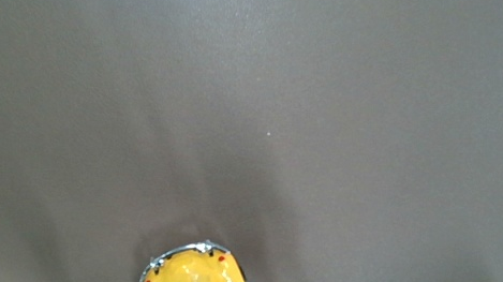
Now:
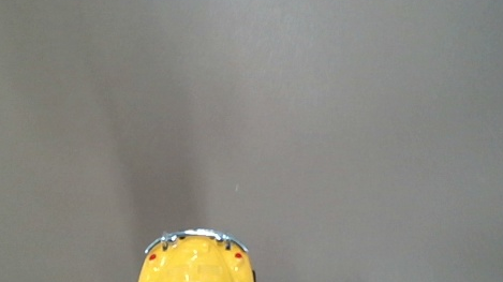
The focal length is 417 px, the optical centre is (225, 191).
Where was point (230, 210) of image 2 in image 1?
[262, 175]
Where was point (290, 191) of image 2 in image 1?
[347, 134]
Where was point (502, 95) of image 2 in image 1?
out of view
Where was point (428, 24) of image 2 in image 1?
out of view
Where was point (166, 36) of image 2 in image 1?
out of view
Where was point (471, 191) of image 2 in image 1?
out of view
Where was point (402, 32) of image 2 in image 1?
out of view
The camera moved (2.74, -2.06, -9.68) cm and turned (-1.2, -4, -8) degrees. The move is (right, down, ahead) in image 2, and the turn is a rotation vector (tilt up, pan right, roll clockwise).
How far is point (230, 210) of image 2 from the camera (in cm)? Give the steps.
In image 1: (262, 175)
Lens distortion: small
Without the rotation = (262, 175) rotated by (1.2, 4, 8) degrees = (294, 173)
Disparity in x = 294 - 230 = 64 px
Pixels from centre = 294 - 225 = 69 px
Depth = (focal length * move right - pixels from centre * move ahead) / disparity = (417 * 2.74 - 69 * (-9.68)) / 64 = (1142.58 - (-667.92)) / 64 = 1810.5 / 64 = 28.3 cm
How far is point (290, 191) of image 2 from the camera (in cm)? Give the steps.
In image 1: (347, 134)
Lens distortion: small
Without the rotation = (347, 134) rotated by (1.2, 4, 8) degrees = (387, 144)
Disparity in x = 387 - 290 = 97 px
Pixels from centre = 387 - 225 = 162 px
Depth = (focal length * move right - pixels from centre * move ahead) / disparity = (417 * 2.74 - 162 * (-9.68)) / 97 = (1142.58 - (-1568.16)) / 97 = 2710.74 / 97 = 27.9 cm
